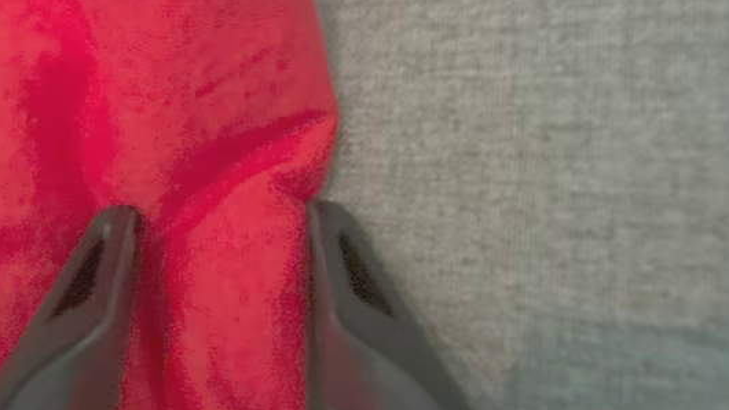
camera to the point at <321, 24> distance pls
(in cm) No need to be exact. Looks like 10 centimetres.
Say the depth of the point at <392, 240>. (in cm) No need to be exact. 9 centimetres.
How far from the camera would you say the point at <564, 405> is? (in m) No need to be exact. Estimated at 0.09 metres.
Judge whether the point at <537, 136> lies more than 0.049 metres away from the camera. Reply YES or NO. YES
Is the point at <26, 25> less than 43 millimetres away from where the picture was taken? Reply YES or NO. NO
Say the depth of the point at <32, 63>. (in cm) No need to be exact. The depth is 9 centimetres.
